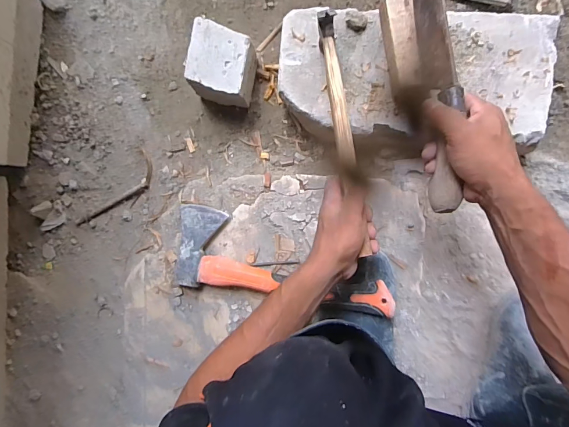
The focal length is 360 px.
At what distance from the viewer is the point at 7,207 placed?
2.302ft

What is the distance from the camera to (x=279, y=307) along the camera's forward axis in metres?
0.430

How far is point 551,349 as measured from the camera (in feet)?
1.194

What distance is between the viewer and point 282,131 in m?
0.684

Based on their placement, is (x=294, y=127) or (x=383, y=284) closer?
(x=383, y=284)

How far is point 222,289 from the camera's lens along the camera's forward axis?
65.7cm

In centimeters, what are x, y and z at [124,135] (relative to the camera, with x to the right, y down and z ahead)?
(-31.9, -15.6, 72.0)

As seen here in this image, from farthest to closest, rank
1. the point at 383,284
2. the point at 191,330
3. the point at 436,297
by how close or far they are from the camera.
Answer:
1. the point at 191,330
2. the point at 436,297
3. the point at 383,284

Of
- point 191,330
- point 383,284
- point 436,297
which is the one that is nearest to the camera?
point 383,284

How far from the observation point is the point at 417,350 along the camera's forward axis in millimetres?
612

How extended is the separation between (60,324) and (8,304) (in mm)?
112

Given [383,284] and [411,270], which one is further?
[411,270]

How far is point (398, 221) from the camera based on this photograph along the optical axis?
605 millimetres

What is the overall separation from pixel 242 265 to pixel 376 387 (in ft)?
1.327

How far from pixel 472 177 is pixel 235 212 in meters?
0.392

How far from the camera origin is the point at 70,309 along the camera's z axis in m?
0.707

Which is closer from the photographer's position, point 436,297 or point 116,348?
point 436,297

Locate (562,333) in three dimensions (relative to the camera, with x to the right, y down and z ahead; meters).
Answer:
(0.269, 0.116, 0.349)

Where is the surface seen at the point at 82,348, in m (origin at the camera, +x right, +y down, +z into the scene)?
(-0.394, 0.264, 0.703)

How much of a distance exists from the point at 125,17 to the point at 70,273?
0.516 m

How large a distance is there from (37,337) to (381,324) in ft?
2.167

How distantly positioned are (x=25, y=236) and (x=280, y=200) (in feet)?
1.805

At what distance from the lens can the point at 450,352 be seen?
1.985ft
